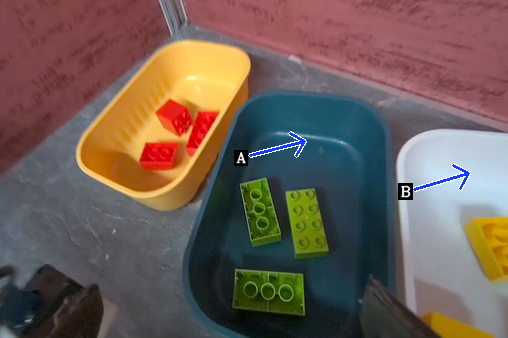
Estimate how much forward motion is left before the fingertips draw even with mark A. It's 25.2 centimeters.
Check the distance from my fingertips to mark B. Approximately 31.1 centimeters.
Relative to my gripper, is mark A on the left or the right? Hmm, right.
